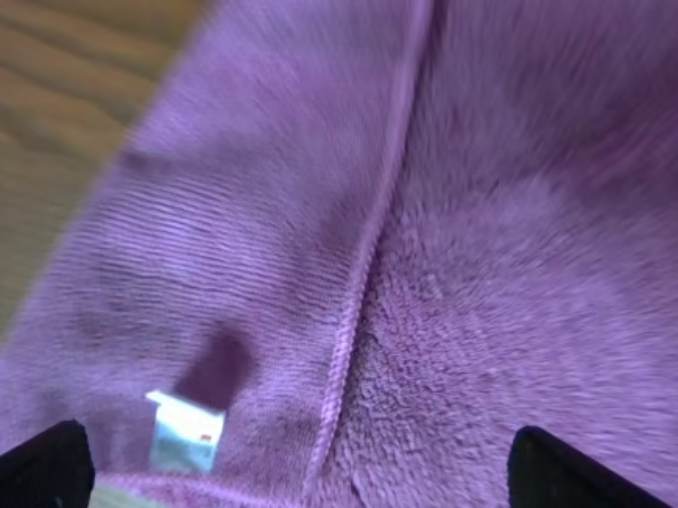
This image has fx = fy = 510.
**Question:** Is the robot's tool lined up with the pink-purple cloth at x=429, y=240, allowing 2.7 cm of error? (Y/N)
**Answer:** N

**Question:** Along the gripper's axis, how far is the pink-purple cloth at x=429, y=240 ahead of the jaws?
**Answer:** 7.0 cm

